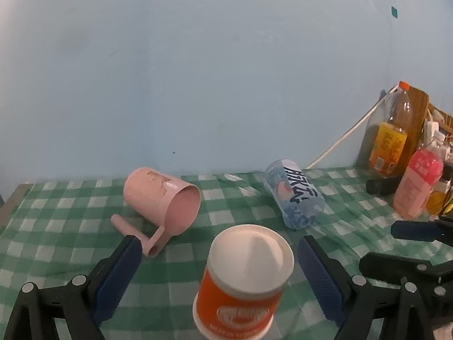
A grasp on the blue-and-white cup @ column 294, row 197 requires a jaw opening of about 6.2 cm.
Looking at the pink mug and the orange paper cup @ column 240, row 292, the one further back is the pink mug.
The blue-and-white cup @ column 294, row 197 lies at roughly 27.1 cm from the camera.
